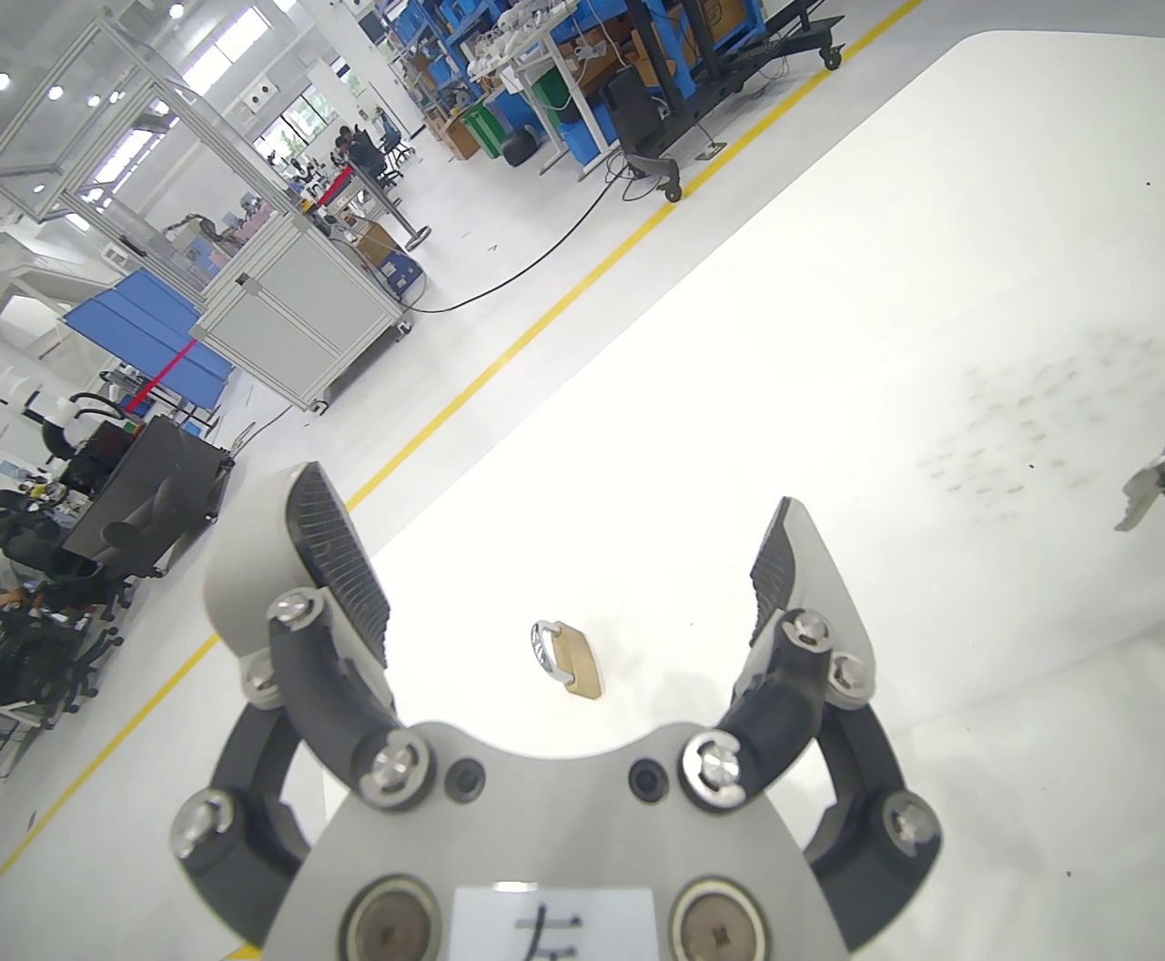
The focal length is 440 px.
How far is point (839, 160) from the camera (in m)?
0.404
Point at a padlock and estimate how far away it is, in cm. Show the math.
Location: (568, 657)
Endpoints: (548, 622), (587, 699)
Size in pixels = √((587 - 548)² + (699 - 622)²) = 86 px
Actual size ≈ 5.3 cm
Distance from the camera = focal length · actual size / size in pixels = 440 · 5.3 / 86 = 27.1 cm
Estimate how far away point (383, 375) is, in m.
2.618
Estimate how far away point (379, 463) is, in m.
2.056
